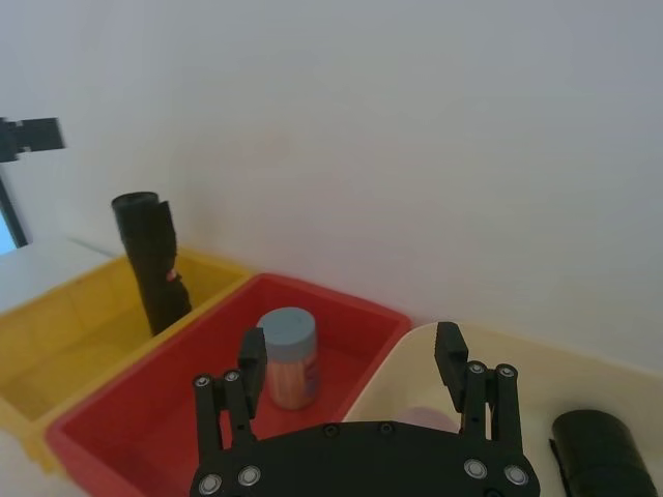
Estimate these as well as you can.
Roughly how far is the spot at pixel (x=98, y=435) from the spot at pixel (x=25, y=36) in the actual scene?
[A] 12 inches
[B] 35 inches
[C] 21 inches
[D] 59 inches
C
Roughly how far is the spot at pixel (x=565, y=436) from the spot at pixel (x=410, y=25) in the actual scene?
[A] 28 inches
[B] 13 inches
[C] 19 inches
B
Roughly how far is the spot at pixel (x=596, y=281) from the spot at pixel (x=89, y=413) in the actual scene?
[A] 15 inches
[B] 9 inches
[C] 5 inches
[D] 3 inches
A
